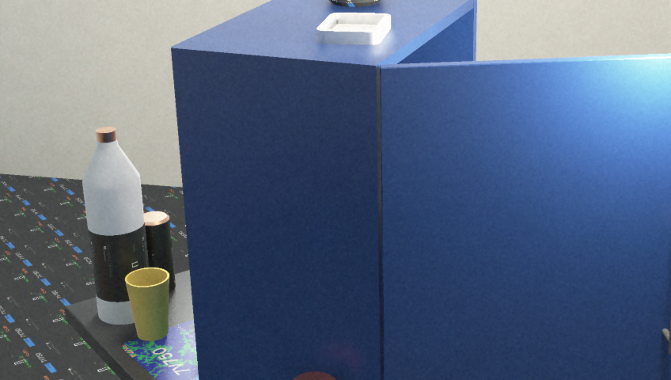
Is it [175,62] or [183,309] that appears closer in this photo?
[175,62]

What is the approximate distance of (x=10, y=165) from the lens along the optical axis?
469.2 centimetres

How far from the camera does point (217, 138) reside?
127.4cm

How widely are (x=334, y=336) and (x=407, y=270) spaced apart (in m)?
0.133

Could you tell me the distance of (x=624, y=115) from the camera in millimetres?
1187

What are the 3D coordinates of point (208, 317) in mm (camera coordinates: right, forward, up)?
(-158, 1375, -158)

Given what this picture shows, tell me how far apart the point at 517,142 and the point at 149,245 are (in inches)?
31.63

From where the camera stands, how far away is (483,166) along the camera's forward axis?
1.202 m

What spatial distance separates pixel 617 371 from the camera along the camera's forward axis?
4.283 ft

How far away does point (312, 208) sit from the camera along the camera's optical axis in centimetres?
125.7

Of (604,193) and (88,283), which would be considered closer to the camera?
(604,193)

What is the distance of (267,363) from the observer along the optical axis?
4.473ft

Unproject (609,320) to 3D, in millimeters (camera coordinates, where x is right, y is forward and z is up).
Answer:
(317, 1279, -151)

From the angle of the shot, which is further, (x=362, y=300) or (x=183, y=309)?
(x=183, y=309)

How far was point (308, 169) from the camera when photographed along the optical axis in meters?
1.240

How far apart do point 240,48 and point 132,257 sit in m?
0.583

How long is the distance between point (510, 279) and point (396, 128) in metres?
0.225
